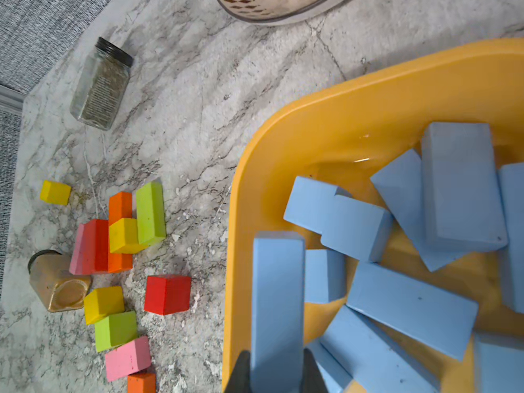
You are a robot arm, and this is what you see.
Q: Looking at this photo, what's the depth of the bottle near <59, 288> (cm)?
A: 33.4
Q: Looking at this picture, how long is the light blue block near <461, 191> (cm)?
A: 6.0
Q: How far would I have to move to get from the light blue block near <461, 191> to the bottle near <59, 288> in a straight line (cm)?
A: 42.7
